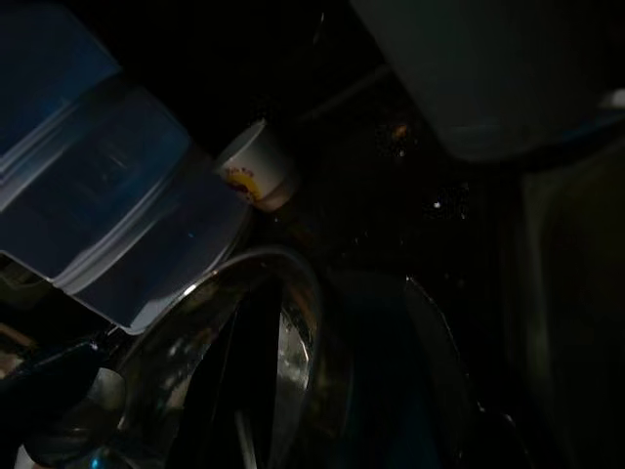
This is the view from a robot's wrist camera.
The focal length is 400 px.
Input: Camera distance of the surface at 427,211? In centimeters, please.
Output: 29
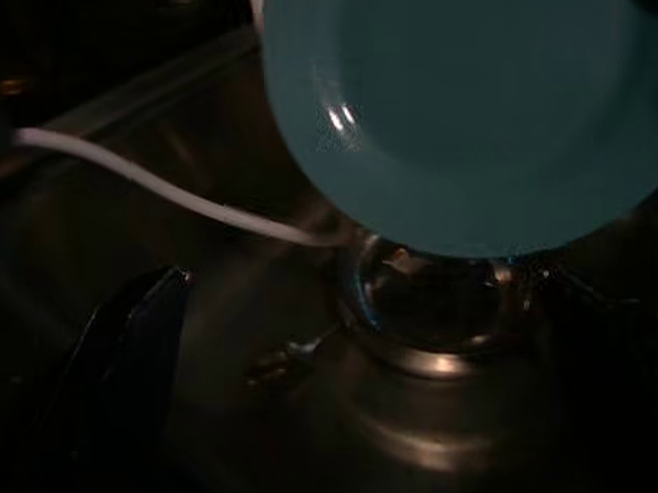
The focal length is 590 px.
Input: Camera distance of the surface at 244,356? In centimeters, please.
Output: 49
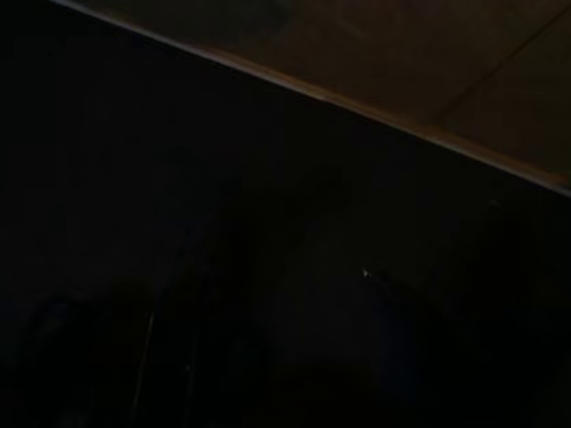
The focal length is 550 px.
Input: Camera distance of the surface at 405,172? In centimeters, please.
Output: 73
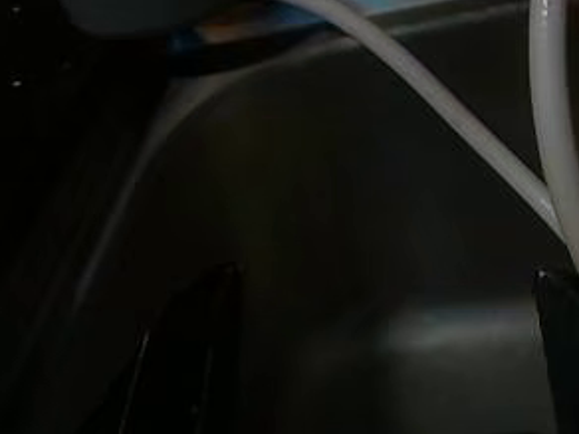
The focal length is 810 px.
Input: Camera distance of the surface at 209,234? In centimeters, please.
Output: 36
